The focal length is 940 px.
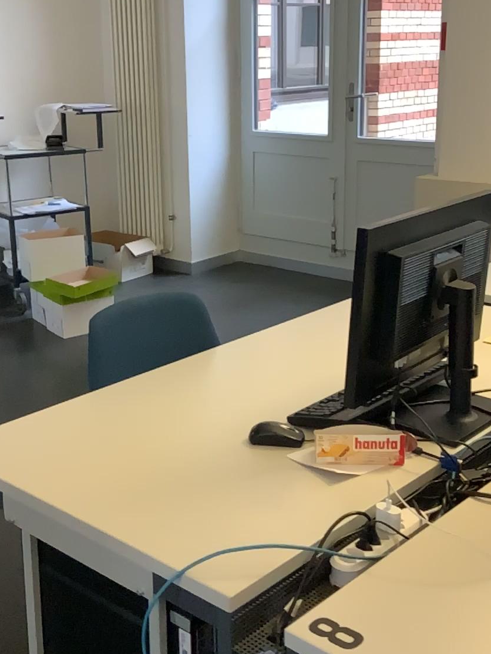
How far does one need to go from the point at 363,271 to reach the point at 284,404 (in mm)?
444

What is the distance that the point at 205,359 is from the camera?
238 centimetres

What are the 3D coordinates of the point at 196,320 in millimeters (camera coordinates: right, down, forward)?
(-132, -19, 2522)

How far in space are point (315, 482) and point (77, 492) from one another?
17.0 inches

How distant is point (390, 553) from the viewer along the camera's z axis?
4.94 ft

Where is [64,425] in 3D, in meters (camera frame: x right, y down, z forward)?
(-0.38, 0.21, 1.97)

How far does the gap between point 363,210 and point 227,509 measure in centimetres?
351

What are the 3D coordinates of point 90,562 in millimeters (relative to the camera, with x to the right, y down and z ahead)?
(-267, 404, 1645)

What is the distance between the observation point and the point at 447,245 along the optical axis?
6.19ft

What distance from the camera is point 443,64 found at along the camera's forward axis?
3671 millimetres

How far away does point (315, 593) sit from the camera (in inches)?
59.7

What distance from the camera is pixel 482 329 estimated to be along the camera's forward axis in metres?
2.57

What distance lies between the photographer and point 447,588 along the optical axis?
140 centimetres

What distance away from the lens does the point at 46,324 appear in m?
4.96

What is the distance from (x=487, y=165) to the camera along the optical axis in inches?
142
